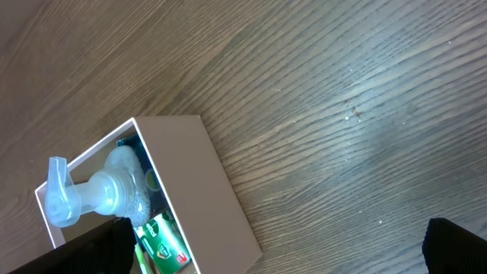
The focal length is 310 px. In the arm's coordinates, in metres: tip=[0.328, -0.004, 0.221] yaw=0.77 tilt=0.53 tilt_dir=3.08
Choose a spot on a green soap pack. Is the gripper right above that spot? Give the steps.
Green soap pack: at (161, 238)
Spot straight below the gripper: (360, 149)
Error right in the picture: about -0.236 m
Error up in the picture: about -0.120 m
Picture right, in the arm's axes = (cos(yaw), sin(yaw)) = (cos(0.77), sin(0.77)) = (0.718, 0.696)
Picture up, in the arm's axes = (-sin(yaw), cos(yaw)) = (-0.696, 0.718)
Move = error right * picture right + error up * picture up = -0.236 * (0.718, 0.696) + (-0.120) * (-0.696, 0.718) = (-0.086, -0.250) m
Target = tip + move = (0.328, -0.004) + (-0.086, -0.250) = (0.242, -0.254) m
Distance to move = sqrt((-0.086)^2 + (-0.250)^2) = 0.264 m
Lined up (within 0.02 m)? 0.264 >= 0.02, so no
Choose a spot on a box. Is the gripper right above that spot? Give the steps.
Box: at (222, 243)
Spot straight below the gripper: (360, 149)
Error right in the picture: about -0.127 m
Error up in the picture: about -0.093 m
Picture right, in the arm's axes = (cos(yaw), sin(yaw)) = (cos(0.77), sin(0.77)) = (0.718, 0.696)
Picture up, in the arm's axes = (-sin(yaw), cos(yaw)) = (-0.696, 0.718)
Move = error right * picture right + error up * picture up = -0.127 * (0.718, 0.696) + (-0.093) * (-0.696, 0.718) = (-0.026, -0.155) m
Target = tip + move = (0.328, -0.004) + (-0.026, -0.155) = (0.302, -0.159) m
Distance to move = sqrt((-0.026)^2 + (-0.155)^2) = 0.157 m
Lined up (within 0.02 m)? 0.157 >= 0.02, so no
